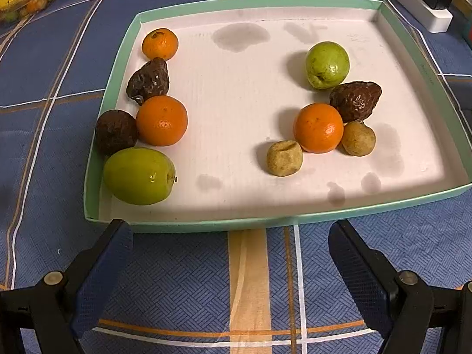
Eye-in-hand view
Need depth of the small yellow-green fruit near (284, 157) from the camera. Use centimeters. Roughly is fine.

~17cm

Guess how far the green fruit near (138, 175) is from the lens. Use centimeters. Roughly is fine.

~16cm

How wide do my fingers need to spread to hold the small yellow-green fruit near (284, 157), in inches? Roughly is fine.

~1in

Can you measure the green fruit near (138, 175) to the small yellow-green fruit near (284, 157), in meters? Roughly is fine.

~0.09m

